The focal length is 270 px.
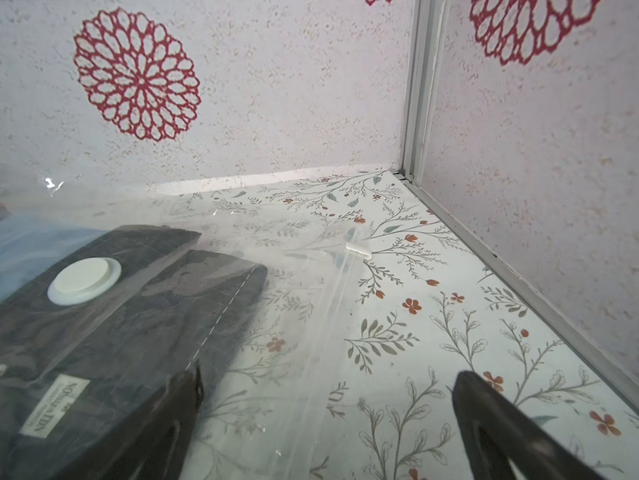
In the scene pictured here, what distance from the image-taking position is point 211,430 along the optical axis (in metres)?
0.183

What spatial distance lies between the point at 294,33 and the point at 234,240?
0.325 m

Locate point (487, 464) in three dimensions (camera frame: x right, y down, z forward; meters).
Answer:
(0.051, 0.063, 0.081)

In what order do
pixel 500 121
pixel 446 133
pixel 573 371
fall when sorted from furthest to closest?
pixel 446 133 > pixel 500 121 > pixel 573 371

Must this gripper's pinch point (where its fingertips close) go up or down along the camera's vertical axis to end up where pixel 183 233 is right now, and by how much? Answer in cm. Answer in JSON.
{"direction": "up", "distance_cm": 5.7}

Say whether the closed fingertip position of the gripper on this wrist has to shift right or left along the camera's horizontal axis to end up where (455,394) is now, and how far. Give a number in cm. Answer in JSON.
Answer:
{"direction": "right", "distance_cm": 4.7}

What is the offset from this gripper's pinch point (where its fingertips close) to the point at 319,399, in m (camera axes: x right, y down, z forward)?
(-0.003, 0.057, 0.097)

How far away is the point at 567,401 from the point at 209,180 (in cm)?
55.2

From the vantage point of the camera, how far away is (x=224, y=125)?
478 millimetres

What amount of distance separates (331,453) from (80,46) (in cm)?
56.7

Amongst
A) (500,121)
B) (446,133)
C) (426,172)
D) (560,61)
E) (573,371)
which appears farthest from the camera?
(426,172)

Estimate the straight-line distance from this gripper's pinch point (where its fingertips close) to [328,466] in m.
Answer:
0.102

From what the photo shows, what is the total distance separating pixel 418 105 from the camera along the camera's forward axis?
0.488 metres

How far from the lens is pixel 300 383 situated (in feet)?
0.667

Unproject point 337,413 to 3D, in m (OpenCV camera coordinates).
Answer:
(0.012, 0.110, 0.185)

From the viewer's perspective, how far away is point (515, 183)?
1.072ft

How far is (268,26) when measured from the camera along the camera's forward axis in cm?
41.6

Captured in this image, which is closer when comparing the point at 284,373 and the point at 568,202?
the point at 284,373

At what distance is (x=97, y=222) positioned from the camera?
16.41 inches

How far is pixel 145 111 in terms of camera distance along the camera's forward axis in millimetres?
447

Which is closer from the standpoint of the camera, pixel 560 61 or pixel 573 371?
pixel 573 371

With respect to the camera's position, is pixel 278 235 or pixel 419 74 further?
pixel 419 74

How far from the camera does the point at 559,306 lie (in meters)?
0.294

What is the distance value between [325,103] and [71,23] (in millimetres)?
377

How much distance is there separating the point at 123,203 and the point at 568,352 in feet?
1.973

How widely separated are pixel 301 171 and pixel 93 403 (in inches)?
17.33

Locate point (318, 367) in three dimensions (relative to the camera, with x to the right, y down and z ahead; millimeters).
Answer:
(-1, 92, 211)
